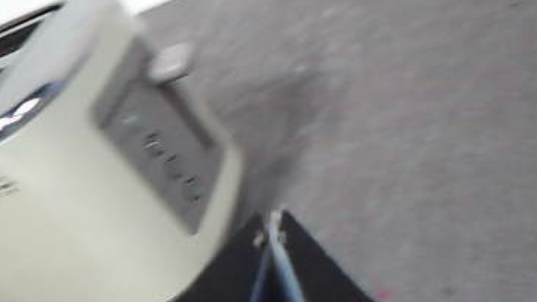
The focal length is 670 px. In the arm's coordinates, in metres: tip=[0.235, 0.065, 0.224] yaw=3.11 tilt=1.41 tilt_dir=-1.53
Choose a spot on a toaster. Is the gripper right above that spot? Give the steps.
Toaster: at (23, 177)
Spot straight below the gripper: below the picture
Gap right in the picture ≈ -0.175 m
Gap up in the picture ≈ 0.195 m
Picture right, in the arm's axes = (cos(yaw), sin(yaw)) = (cos(3.11), sin(3.11)) = (-1.000, 0.032)
Picture up, in the arm's axes = (-sin(yaw), cos(yaw)) = (-0.032, -1.000)
Move = gap right × picture right + gap up × picture up = -0.175 × (-1.000, 0.032) + 0.195 × (-0.032, -1.000) = (0.169, -0.201) m
New position = tip + move = (0.235, 0.065) + (0.169, -0.201) = (0.404, -0.136) m
Length of the move = √(0.169² + (-0.201)²) = 0.263 m
Lined up (within 0.02 m)? 0.263 ≥ 0.02, so no
